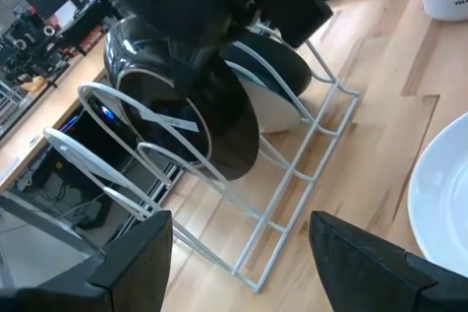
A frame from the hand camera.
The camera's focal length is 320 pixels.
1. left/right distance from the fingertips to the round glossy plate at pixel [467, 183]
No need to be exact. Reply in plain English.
Looks like 22 centimetres right.
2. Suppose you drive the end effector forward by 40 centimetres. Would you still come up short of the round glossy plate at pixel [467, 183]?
Nope
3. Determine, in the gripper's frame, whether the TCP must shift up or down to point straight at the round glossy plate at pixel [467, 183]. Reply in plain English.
Move the gripper down.
